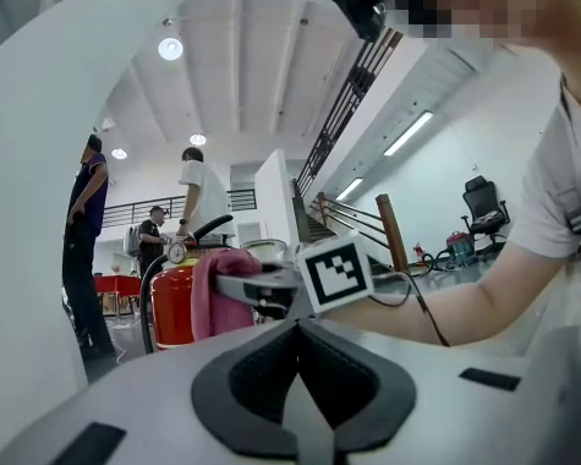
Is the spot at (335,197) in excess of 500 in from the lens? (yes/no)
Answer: No
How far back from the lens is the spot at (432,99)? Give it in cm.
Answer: 217.4 cm
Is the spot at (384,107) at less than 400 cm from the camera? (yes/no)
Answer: Yes
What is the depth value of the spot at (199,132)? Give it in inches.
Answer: 244.0 in
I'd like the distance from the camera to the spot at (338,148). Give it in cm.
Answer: 348.6 cm
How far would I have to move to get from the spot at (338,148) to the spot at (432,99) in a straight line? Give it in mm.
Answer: 1950 mm
